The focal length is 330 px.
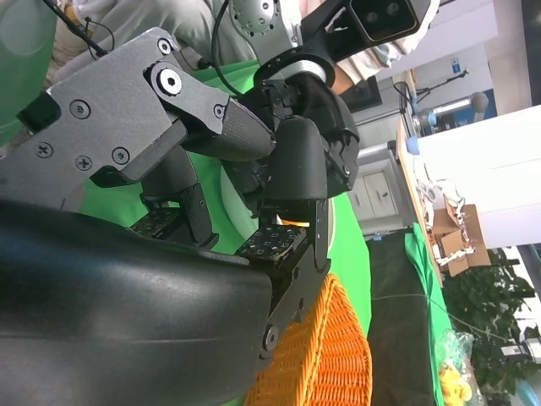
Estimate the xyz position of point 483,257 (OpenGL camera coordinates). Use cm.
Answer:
(144.1, -38.3, -224.1)

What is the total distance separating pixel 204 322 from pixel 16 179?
0.179 feet

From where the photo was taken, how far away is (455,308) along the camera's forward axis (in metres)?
3.92

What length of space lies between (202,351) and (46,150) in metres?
0.06

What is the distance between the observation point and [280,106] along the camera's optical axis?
266mm

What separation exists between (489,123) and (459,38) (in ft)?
5.84

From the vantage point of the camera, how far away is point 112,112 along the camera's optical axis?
0.09 metres

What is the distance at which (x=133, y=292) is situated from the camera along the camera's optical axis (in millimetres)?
68

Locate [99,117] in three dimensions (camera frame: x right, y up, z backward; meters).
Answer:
(-0.046, 0.022, -0.085)

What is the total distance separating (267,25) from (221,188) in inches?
7.68

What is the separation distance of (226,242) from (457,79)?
405.7cm

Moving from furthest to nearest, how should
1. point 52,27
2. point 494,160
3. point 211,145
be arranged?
point 494,160
point 52,27
point 211,145

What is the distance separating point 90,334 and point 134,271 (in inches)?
0.57

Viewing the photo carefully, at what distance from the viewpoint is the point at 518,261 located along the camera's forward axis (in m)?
4.05

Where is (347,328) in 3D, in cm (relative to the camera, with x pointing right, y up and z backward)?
(11.0, -19.0, -49.1)

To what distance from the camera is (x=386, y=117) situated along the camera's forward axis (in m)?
2.29

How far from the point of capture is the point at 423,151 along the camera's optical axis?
221.5 centimetres

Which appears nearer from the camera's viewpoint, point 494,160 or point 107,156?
point 107,156

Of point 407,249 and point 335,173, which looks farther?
point 407,249

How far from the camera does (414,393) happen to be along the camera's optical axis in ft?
2.81

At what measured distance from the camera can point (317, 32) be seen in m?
0.29

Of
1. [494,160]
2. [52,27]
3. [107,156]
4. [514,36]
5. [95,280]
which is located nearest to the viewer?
[95,280]

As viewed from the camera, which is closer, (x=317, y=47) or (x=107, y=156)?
(x=107, y=156)
